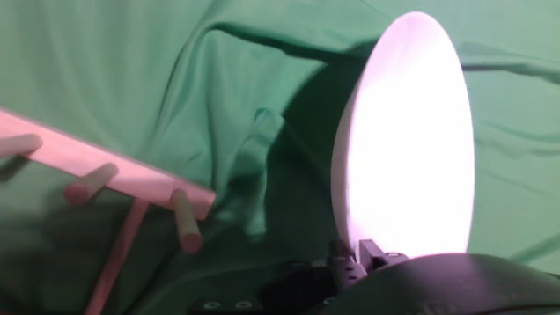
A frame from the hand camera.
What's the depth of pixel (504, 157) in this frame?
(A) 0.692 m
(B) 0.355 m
(B) 0.355 m
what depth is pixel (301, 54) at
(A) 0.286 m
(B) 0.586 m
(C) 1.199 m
(A) 0.286 m
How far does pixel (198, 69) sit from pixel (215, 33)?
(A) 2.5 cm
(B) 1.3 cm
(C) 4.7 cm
(A) 2.5 cm
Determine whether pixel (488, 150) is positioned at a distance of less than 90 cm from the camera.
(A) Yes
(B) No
(A) Yes
